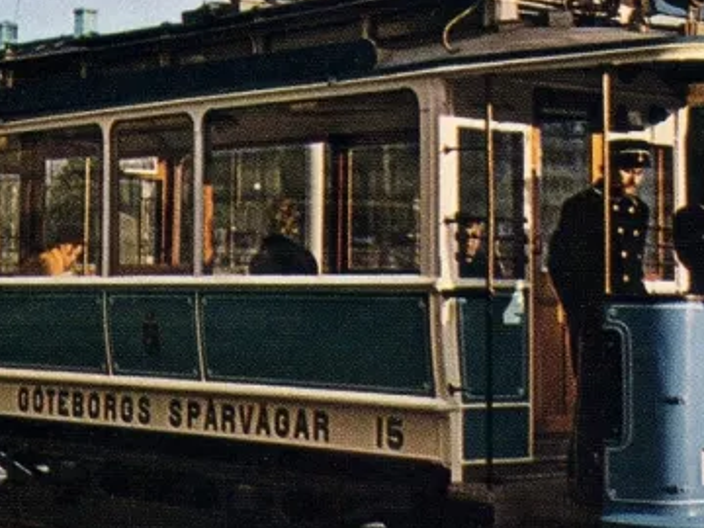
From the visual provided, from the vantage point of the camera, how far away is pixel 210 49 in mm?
11385

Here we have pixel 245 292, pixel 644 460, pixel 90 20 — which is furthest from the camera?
pixel 90 20

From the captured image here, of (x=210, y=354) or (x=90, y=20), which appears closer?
(x=210, y=354)

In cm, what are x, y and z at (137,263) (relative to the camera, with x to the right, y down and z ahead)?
(-142, 0, 1162)

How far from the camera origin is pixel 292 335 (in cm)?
1039

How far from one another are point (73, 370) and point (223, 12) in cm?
271

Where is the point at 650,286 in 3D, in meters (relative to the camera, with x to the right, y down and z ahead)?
(1.72, 0.12, 10.46)

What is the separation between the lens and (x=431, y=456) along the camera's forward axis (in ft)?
31.4

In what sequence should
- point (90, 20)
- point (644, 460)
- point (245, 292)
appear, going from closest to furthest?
point (644, 460), point (245, 292), point (90, 20)

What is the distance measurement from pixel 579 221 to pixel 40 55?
16.0 ft

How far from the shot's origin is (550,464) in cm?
990

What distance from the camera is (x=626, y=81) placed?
10.3 metres

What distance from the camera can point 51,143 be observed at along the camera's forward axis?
12.5 meters

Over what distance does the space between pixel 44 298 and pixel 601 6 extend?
4590 millimetres

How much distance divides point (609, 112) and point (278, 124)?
202 cm

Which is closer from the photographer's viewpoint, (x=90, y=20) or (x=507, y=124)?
(x=507, y=124)

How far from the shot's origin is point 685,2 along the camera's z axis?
377 inches

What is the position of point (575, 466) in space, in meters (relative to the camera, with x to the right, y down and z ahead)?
(1.13, 1.02, 9.22)

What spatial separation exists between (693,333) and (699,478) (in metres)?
0.70

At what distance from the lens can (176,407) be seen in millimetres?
11247

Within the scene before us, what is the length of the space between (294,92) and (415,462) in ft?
7.63

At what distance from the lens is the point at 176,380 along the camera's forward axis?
1121 centimetres

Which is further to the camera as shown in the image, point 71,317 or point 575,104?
point 71,317
